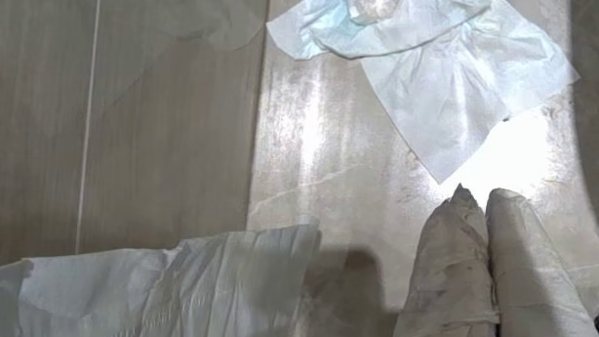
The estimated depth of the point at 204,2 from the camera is 476 millimeters.
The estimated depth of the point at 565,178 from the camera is 560 millimeters.
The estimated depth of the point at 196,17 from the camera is 463 millimeters.
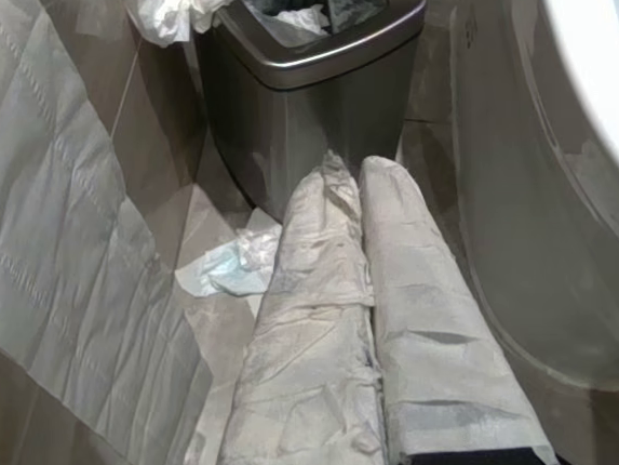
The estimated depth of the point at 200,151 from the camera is 907 millimeters.
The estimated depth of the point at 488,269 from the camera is 789 millimeters.
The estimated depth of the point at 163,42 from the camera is 614 millimeters.
